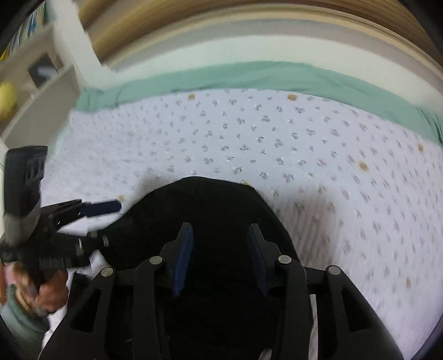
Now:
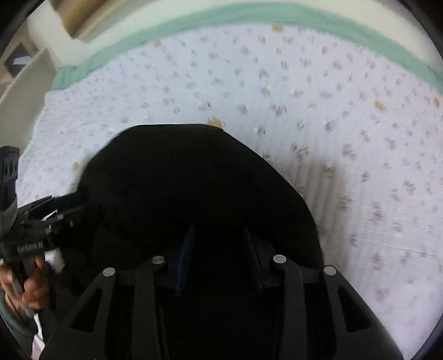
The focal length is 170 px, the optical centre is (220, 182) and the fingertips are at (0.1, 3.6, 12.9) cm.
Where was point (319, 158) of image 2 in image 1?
[310, 213]
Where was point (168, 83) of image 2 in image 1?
[204, 140]
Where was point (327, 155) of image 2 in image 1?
[317, 210]
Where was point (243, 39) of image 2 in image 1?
[264, 106]
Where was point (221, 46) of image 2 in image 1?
[247, 111]
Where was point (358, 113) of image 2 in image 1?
[343, 176]
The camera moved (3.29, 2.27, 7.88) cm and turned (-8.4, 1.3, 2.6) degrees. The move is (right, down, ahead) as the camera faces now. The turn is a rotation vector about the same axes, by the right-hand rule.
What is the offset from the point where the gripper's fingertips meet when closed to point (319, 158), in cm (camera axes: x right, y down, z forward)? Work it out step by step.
Same point in image 1: (310, 213)
Lens distortion: too large to triangulate
Depth by eye ≈ 11.8 cm
Right of the camera ≈ 7.9 cm
Down from the camera ≈ -1.9 cm
From the fingertips = (right, down, depth) - fingertips = (7.9, -1.9, 11.8) - (0.1, 3.6, 12.9) = (7.8, -5.5, -1.1) cm
Is that point where the fingertips would close? no
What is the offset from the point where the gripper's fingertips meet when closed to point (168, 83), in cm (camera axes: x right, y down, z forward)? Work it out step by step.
Same point in image 1: (204, 140)
Lens distortion: too large to triangulate
Depth by eye ≈ 18.6 cm
Right of the camera ≈ -6.8 cm
Down from the camera ≈ -12.8 cm
From the fingertips = (right, down, depth) - fingertips = (-6.8, -12.8, 18.6) - (0.1, 3.6, 12.9) = (-6.9, -16.4, 5.7) cm
Is that point where the fingertips would close? no
